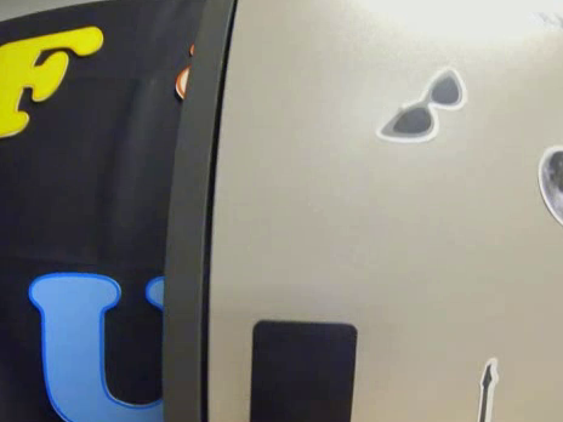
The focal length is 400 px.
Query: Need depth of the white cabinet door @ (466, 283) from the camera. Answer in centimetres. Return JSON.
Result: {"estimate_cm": 13.5}
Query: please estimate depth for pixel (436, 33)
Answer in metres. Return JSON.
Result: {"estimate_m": 0.165}
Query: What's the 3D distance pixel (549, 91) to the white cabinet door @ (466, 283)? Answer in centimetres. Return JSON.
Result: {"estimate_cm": 12.2}
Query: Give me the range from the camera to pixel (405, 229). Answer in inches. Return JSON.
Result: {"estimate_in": 5.5}
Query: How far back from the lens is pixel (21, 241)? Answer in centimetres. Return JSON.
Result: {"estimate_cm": 54.5}
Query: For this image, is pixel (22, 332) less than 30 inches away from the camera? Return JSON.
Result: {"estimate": true}
